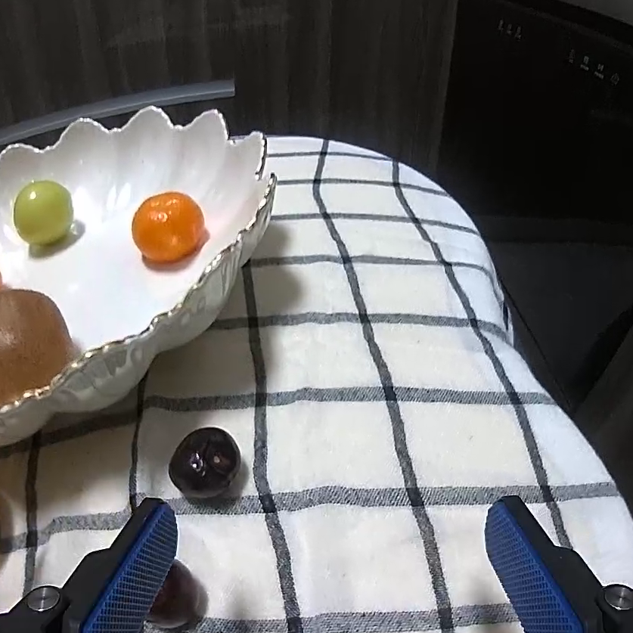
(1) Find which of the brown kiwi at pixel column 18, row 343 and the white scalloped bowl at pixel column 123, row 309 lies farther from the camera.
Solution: That's the white scalloped bowl.
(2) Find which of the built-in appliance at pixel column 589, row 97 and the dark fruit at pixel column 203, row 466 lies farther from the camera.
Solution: That's the built-in appliance.
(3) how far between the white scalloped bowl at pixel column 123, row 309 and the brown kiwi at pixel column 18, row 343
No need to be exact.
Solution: That's roughly 8 centimeters.
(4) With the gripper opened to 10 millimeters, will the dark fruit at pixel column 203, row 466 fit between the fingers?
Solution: No.
